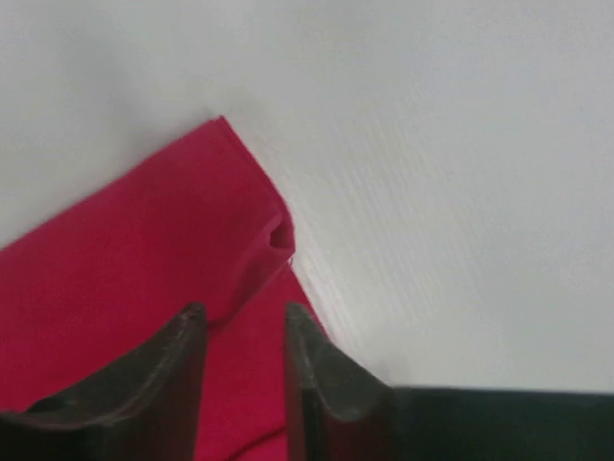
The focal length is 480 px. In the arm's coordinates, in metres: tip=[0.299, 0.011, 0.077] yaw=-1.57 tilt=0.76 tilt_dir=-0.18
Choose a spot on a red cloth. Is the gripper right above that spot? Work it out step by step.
Red cloth: at (174, 239)
Where the gripper would land: (221, 280)
Gap right in the picture ≈ -0.019 m
Gap up in the picture ≈ 0.018 m
Picture right, in the arm's axes = (cos(yaw), sin(yaw)) = (cos(-1.57), sin(-1.57)) = (0.001, -1.000)
Picture up, in the arm's axes = (-sin(yaw), cos(yaw)) = (1.000, 0.001)
Move = gap right × picture right + gap up × picture up = -0.019 × (0.001, -1.000) + 0.018 × (1.000, 0.001) = (0.018, 0.019) m
Target = tip + move = (0.299, 0.011) + (0.018, 0.019) = (0.317, 0.030) m
Distance to move = √(0.018² + 0.019²) = 0.026 m
Lined up (within 0.02 m)? 0.026 ≥ 0.02, so no
